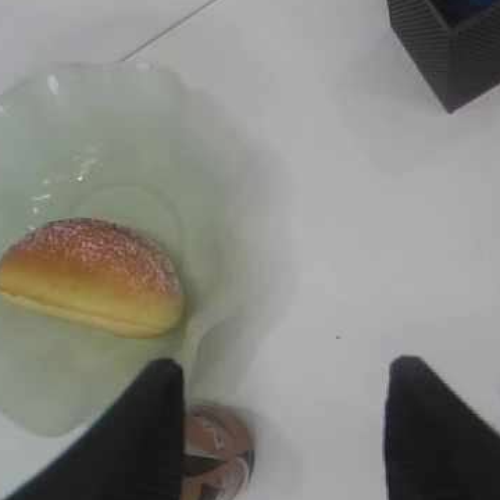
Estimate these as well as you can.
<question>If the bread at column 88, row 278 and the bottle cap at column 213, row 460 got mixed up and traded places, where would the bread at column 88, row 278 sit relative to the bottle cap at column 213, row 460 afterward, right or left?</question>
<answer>right</answer>
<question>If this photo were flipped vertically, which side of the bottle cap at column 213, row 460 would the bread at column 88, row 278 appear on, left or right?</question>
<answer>left</answer>
